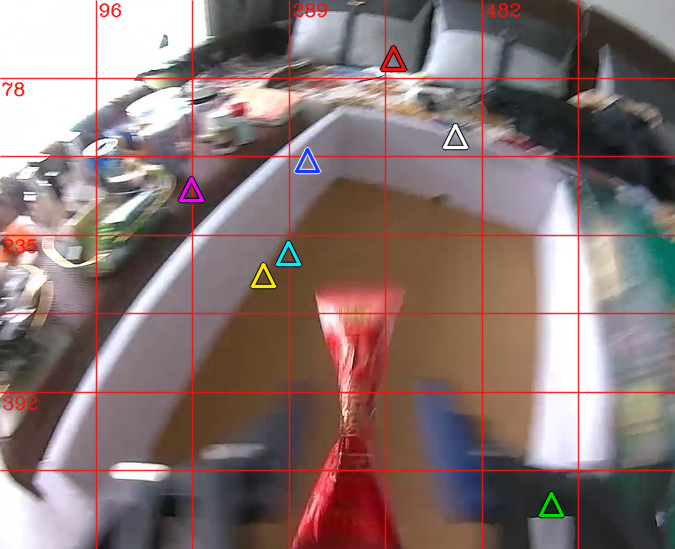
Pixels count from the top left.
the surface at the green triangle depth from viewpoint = 5.0 centimeters
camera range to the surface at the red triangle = 107.5 centimeters
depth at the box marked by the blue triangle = 36.0 centimeters
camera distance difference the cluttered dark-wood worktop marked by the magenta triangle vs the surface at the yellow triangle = 25.2 centimeters
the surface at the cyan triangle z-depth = 35.4 centimeters
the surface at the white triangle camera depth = 35.0 centimeters
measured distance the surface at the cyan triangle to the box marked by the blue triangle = 10.9 centimeters
